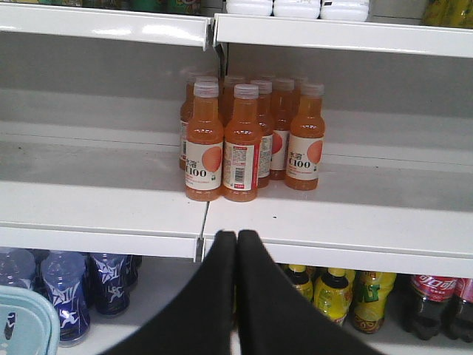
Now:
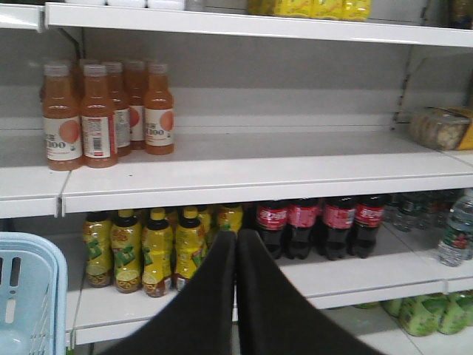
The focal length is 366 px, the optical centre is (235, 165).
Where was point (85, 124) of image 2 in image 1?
[229, 151]
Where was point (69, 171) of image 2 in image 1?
[207, 203]
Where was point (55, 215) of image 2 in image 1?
[194, 259]
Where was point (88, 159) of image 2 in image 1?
[226, 190]
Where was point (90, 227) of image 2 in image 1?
hidden
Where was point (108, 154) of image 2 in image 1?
[249, 187]
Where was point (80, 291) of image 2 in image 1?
hidden
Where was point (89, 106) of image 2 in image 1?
[236, 131]
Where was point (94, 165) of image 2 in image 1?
[232, 197]
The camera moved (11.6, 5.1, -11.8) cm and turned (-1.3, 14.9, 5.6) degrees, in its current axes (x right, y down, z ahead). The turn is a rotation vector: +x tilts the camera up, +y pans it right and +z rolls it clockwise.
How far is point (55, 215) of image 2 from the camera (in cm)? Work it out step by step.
Match in image 1: (194, 259)
Lens distortion: small
Corrected for the turn = (194, 259) rotated by (1.3, -14.9, -5.6) degrees = (103, 264)
Parallax in y = 264 − 215 = 49 px
Pixels from centre = 264 − 165 = 99 px
Depth = (focal length × move down − pixels from centre × move ahead) / parallax = (366 × 5.1 − 99 × (-11.8)) / 49 = (1866.6 − (-1168.2)) / 49 = 3034.8 / 49 = 61.9 cm
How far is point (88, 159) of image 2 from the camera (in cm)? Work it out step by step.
Match in image 1: (226, 190)
Lens distortion: small
Corrected for the turn = (226, 190) rotated by (1.3, -14.9, -5.6) degrees = (130, 188)
Parallax in x = 130 − 88 = 42 px
Pixels from centre = 130 − 235 = -105 px
Depth = (focal length × move right − pixels from centre × move ahead) / parallax = (366 × 11.6 − (-105) × (-11.8)) / 42 = (4245.6 − 1239) / 42 = 3006.6 / 42 = 71.6 cm
